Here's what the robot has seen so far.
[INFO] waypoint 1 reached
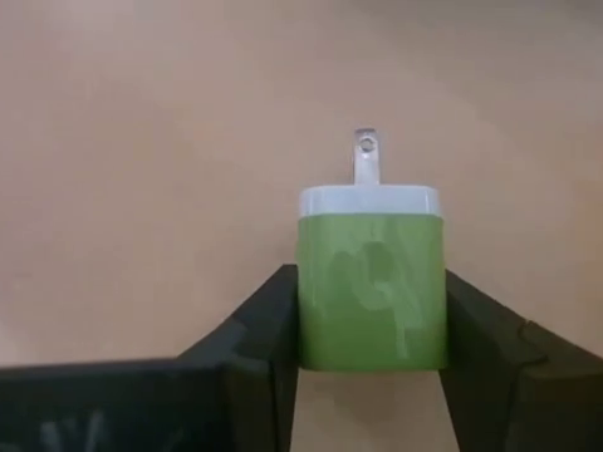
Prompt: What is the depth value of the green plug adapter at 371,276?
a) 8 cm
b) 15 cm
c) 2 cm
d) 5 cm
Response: a)

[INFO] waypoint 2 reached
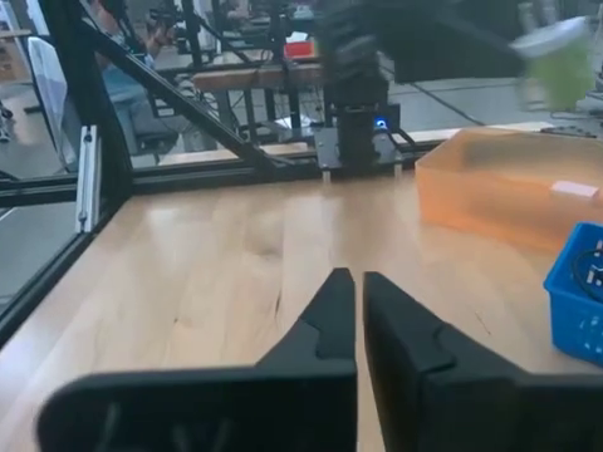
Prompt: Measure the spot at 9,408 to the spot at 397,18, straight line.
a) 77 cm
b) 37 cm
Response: b)

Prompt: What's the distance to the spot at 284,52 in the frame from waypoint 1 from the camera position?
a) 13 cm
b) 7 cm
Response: a)

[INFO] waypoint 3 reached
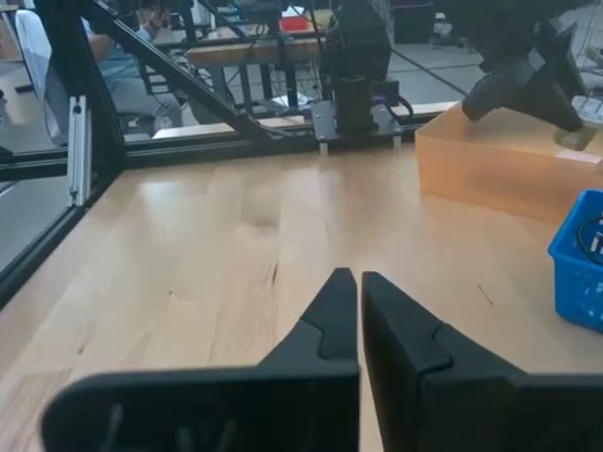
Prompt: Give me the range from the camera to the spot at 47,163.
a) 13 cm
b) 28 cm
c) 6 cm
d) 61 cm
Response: d)

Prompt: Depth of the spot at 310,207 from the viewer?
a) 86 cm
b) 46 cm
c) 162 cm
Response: b)

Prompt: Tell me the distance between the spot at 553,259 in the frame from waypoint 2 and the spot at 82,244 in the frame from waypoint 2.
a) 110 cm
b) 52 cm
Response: b)

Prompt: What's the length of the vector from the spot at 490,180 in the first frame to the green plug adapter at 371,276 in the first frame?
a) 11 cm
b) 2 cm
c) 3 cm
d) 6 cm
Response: d)

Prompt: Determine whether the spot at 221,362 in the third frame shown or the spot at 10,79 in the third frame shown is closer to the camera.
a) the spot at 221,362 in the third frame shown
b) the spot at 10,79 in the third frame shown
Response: a)

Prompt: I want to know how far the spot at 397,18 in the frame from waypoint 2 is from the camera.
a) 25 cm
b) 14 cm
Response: a)

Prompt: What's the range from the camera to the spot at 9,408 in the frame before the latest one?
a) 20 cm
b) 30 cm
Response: b)

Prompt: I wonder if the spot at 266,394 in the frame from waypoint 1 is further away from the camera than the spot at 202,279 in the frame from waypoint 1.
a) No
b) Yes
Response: a)

